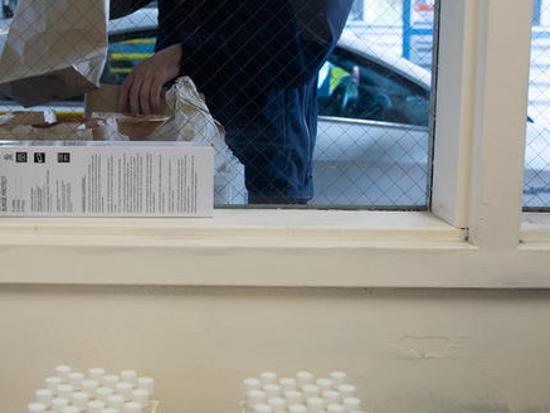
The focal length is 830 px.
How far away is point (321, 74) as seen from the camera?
157 centimetres

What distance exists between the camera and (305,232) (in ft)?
4.08

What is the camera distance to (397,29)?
1.49m

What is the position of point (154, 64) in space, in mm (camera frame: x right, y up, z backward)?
(-216, 254, -1470)

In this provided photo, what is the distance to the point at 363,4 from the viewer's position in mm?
1526

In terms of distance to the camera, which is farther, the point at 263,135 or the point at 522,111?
the point at 263,135

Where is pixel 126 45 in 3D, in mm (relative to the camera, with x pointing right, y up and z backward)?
(-275, 299, -1516)

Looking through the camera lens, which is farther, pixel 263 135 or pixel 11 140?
pixel 263 135

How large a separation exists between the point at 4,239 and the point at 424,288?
0.61 meters

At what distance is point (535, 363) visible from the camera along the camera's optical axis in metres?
1.31

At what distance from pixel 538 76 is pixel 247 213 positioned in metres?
0.53

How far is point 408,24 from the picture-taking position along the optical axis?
4.78 feet

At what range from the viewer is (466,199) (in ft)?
4.18

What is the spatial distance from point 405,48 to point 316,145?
231 millimetres

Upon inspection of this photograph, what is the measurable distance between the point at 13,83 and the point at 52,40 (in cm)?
10

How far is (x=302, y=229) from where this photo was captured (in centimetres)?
124

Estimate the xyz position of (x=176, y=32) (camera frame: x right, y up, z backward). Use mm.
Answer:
(-179, 320, -1504)

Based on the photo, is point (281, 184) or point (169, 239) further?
point (281, 184)

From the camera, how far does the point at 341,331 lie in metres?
1.25

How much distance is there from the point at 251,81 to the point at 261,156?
140 millimetres

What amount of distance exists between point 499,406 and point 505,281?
0.20 metres
